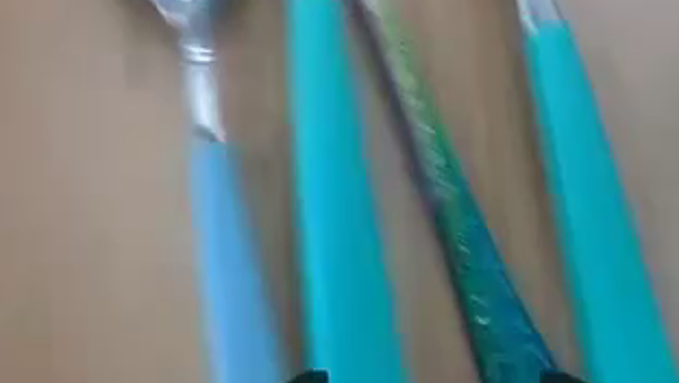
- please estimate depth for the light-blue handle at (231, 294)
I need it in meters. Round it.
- Its depth is about 0.14 m.
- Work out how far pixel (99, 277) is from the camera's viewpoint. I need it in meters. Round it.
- Estimated at 0.14 m.
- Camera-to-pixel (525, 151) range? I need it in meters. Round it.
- The depth is 0.16 m.
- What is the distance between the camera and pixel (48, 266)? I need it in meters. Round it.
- Roughly 0.14 m.
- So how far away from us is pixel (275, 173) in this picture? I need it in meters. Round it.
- Maybe 0.15 m.
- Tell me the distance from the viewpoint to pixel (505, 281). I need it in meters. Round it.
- 0.15 m from the camera.
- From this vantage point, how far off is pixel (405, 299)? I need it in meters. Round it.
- About 0.15 m from the camera.
